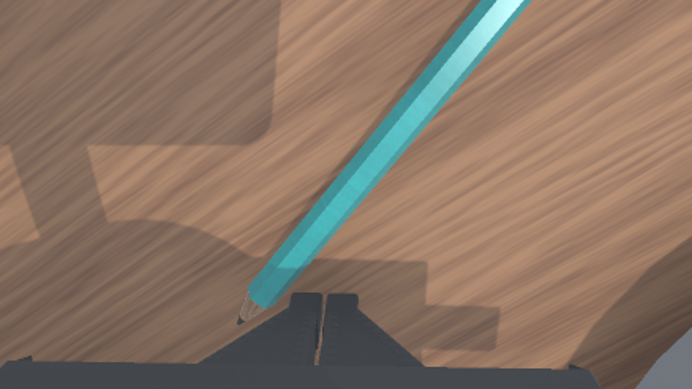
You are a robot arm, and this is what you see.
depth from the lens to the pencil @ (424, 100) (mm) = 116
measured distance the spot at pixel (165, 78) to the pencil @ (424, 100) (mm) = 65
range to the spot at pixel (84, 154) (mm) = 135
